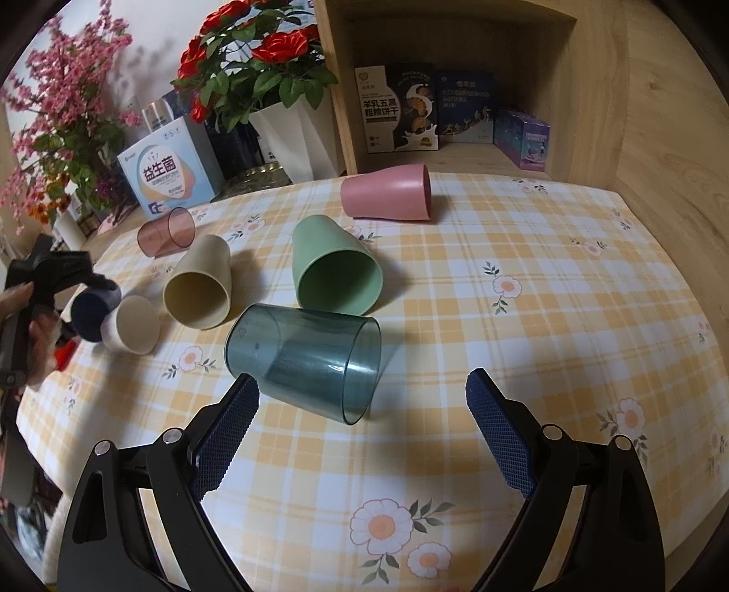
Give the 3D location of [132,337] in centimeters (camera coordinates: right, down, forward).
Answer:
(-24.4, 3.7, 22.9)

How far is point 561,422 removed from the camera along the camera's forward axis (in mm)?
152

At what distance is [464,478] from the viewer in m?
0.14

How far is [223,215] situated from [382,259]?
1.080 feet

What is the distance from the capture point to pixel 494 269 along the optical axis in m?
0.27

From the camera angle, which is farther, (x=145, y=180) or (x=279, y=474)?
(x=145, y=180)

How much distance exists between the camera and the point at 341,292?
0.26m

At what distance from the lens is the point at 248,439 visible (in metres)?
0.18

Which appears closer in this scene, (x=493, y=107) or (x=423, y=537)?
(x=423, y=537)

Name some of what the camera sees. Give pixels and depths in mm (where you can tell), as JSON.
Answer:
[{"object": "clear teal cup", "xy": [305, 364]}, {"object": "table", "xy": [546, 319], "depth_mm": 214}]

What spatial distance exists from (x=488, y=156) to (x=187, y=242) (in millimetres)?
644

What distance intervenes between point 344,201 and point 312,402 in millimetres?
255

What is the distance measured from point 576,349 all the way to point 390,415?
0.555 feet

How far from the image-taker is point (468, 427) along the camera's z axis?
0.17 m

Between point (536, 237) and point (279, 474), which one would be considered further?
point (536, 237)

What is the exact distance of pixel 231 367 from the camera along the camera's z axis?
6.80 inches

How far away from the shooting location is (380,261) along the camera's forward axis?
29.6cm

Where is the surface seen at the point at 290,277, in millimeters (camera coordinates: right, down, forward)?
(-75, -28, 300)
